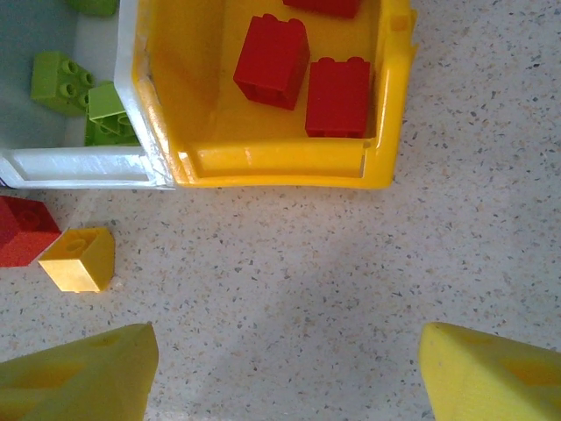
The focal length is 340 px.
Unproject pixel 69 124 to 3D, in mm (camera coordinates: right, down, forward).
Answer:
(-157, -66, 251)

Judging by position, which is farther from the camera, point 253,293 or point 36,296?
point 36,296

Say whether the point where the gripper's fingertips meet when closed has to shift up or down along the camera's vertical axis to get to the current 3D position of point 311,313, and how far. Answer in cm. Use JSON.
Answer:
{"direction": "down", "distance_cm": 2.5}

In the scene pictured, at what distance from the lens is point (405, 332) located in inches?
7.63

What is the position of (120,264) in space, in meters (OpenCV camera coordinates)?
(-0.111, 0.035, 0.235)

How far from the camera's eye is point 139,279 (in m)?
0.231

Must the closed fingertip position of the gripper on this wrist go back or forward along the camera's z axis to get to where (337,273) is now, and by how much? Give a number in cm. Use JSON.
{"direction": "forward", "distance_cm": 11.2}

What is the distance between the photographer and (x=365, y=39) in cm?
21.3

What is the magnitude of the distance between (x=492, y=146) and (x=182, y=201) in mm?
193

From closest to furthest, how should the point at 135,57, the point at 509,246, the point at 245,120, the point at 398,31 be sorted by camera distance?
the point at 398,31 → the point at 135,57 → the point at 509,246 → the point at 245,120

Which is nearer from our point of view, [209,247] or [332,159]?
[332,159]

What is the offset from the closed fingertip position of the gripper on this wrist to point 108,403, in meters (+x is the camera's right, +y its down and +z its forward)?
(-0.037, 0.004, -0.023)

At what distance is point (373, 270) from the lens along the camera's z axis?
201mm

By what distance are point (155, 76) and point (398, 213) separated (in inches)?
5.85

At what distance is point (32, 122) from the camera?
227 mm

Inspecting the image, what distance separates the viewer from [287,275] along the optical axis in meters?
0.211

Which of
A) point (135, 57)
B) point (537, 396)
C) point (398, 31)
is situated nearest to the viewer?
point (537, 396)

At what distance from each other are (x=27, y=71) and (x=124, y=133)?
7.5 centimetres

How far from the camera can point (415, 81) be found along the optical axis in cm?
20.8

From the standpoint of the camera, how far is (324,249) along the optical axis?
20.8 centimetres

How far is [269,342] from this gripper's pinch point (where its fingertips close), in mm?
124

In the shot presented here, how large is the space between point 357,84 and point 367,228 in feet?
0.267

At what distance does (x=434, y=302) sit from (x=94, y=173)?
0.699 ft

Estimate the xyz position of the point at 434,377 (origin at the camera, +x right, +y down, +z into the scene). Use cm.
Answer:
(3.8, 4.1, 8.5)

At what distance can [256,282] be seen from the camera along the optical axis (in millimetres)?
215

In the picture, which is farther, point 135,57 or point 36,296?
point 36,296

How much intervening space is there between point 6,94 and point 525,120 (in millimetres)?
309
